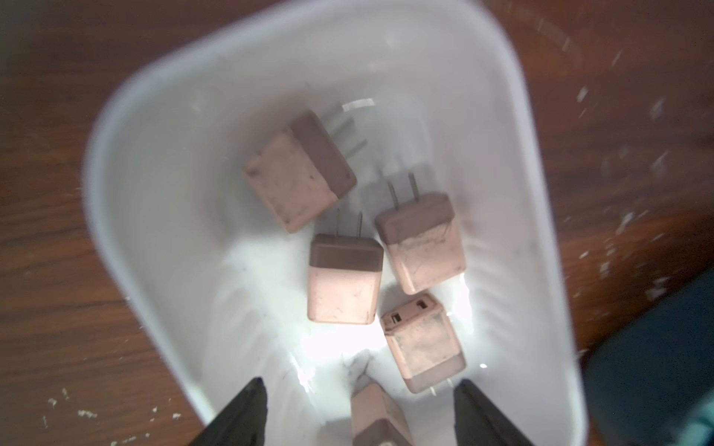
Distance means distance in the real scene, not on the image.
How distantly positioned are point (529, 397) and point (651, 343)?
107 mm

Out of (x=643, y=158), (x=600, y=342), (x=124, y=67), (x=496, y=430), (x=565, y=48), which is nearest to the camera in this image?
(x=496, y=430)

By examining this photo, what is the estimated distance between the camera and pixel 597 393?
0.596ft

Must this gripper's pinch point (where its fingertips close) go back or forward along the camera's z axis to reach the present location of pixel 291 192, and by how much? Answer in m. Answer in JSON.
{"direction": "forward", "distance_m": 0.023}

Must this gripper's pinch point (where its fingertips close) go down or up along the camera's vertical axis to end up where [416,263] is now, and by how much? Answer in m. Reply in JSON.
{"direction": "up", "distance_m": 0.037}

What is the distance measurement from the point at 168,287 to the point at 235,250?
0.040 meters

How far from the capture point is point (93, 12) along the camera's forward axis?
0.121m

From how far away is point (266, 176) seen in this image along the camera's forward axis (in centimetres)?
11.5

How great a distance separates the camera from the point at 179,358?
0.106 meters

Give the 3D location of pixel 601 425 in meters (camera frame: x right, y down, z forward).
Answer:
(0.177, 0.127, 0.180)

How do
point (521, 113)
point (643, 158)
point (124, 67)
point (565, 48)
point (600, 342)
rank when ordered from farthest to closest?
point (600, 342) > point (643, 158) > point (565, 48) > point (124, 67) > point (521, 113)

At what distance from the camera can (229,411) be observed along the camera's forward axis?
74mm

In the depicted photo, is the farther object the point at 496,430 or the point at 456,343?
the point at 456,343

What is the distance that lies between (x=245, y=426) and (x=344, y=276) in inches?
2.81

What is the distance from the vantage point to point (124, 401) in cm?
16.3

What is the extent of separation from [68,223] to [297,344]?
0.144 metres

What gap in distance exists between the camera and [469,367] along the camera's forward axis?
7.31 inches

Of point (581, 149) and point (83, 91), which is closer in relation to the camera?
point (83, 91)

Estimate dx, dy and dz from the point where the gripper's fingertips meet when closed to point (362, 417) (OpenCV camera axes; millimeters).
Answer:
(3, 56, 63)

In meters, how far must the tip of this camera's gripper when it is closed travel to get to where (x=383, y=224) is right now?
0.069

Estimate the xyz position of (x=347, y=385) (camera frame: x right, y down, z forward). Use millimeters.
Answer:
(-7, 99, 176)

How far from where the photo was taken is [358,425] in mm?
155

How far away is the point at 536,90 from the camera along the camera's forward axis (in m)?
0.160

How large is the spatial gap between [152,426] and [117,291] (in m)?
0.092

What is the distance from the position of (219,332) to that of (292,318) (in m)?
0.043

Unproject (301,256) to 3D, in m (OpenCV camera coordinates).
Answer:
(-0.034, 0.012, 0.154)

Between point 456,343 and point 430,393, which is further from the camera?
point 430,393
